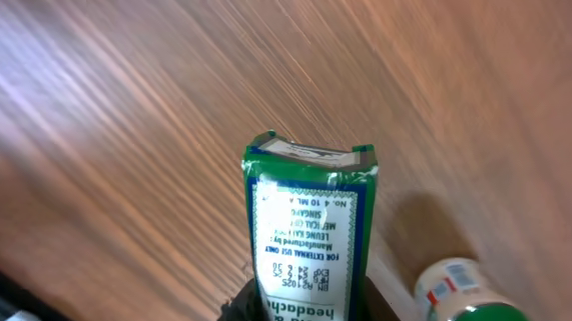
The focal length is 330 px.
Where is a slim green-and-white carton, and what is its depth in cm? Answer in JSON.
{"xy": [310, 240], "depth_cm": 7.3}
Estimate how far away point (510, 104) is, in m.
0.24
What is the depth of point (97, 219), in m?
0.26
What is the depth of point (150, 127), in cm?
23.7
